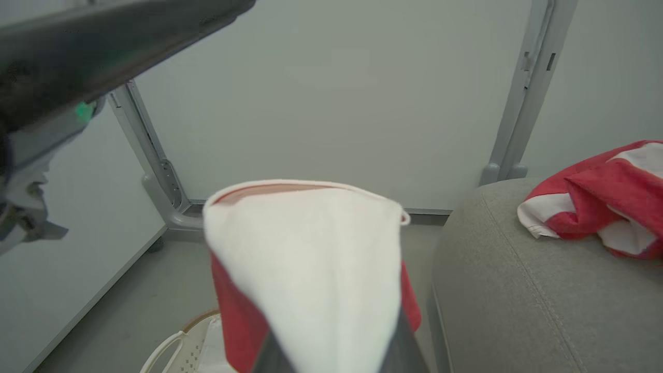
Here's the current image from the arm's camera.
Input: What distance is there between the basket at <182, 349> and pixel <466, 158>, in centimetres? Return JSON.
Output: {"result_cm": 73.9}
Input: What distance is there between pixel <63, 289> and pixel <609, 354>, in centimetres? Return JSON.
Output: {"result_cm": 84.5}
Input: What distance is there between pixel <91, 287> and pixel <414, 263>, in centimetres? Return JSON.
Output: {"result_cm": 78.7}
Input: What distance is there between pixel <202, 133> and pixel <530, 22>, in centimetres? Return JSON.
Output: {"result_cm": 83.6}
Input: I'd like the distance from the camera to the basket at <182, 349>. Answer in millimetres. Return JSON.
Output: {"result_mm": 415}
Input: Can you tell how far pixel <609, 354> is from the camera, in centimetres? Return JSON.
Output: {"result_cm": 18.8}
